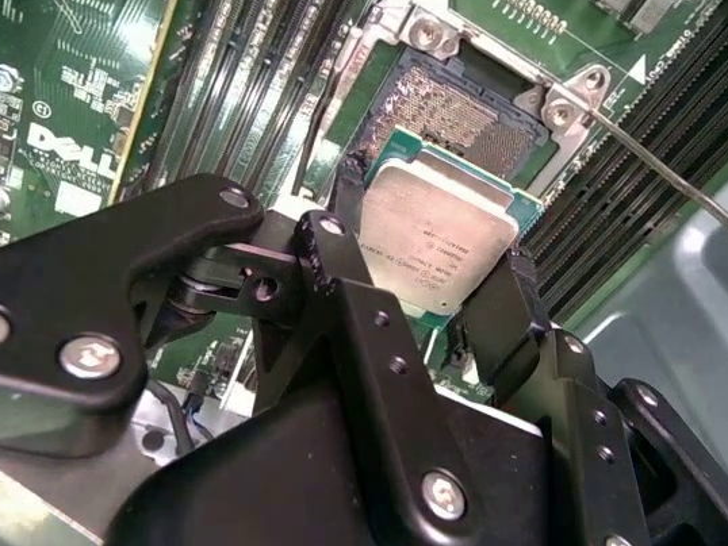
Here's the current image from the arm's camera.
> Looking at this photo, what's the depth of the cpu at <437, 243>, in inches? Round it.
About 6 inches from the camera.
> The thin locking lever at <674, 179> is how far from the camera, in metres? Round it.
It's 0.12 metres away.
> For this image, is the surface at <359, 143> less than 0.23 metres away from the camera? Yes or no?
yes
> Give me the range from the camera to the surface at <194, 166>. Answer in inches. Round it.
I'd estimate 7 inches.
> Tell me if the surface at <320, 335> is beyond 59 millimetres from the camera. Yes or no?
yes
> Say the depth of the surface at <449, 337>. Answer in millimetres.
It's roughly 209 millimetres from the lens.
